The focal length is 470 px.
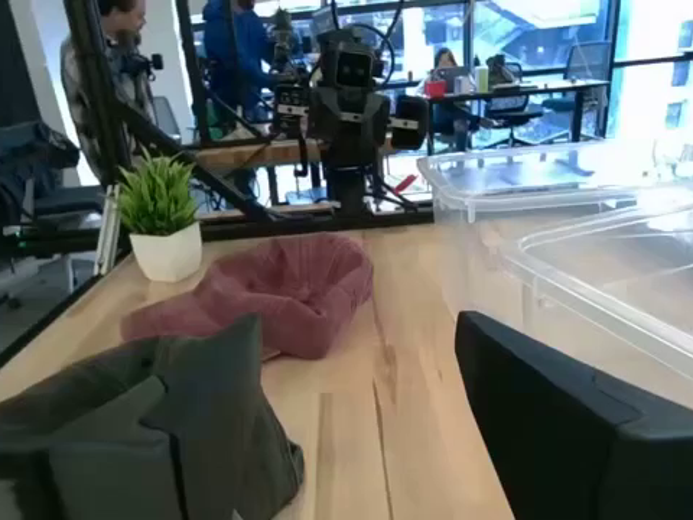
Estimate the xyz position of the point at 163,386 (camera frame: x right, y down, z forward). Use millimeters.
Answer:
(-27, 19, 68)

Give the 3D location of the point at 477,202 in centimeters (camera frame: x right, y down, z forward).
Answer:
(8.9, -3.9, 32.6)

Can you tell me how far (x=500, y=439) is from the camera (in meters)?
0.088

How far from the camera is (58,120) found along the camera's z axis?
9.935 feet

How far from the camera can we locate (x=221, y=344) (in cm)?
8.5

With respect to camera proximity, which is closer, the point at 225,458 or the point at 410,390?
the point at 225,458

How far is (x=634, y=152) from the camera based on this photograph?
1.624 feet

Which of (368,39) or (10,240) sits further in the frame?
(10,240)

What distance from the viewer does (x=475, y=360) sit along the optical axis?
0.097m

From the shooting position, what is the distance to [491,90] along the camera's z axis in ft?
11.805

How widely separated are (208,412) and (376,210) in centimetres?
70.5

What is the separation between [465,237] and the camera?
34.8 centimetres

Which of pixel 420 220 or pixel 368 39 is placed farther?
pixel 420 220

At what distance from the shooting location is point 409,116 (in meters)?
0.582

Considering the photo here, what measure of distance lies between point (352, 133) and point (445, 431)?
0.370m

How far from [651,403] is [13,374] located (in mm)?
512

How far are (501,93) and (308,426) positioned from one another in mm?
3708
